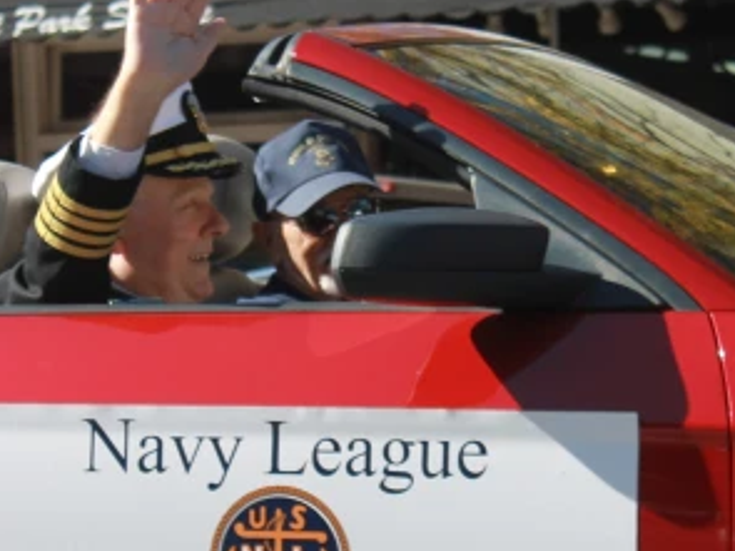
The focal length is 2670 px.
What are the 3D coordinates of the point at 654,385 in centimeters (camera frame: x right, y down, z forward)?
(38, 15, 353)

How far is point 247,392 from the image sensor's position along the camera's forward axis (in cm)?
364

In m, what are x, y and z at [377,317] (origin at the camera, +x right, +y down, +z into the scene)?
(0.01, 0.06, 3.68)

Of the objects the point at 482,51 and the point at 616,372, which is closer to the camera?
the point at 616,372

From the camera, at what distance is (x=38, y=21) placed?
13531mm

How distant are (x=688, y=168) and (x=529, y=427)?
672mm

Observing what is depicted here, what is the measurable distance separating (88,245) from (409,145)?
0.56m

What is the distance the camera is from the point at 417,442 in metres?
3.57

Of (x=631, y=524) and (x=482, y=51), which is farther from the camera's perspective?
(x=482, y=51)

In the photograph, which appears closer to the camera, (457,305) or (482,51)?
(457,305)

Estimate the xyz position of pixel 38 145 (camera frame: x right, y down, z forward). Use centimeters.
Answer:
(-189, -74, 1551)

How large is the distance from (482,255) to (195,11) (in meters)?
0.72

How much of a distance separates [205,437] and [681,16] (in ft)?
33.5

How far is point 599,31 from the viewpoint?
14.2 m

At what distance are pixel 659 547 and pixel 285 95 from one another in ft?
3.16

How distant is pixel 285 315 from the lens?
147 inches

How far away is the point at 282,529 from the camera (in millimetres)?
3598

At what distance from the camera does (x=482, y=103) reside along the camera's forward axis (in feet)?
12.7

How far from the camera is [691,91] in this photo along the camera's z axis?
14080mm

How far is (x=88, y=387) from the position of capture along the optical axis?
3.71m

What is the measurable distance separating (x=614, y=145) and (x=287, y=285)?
45.3 inches
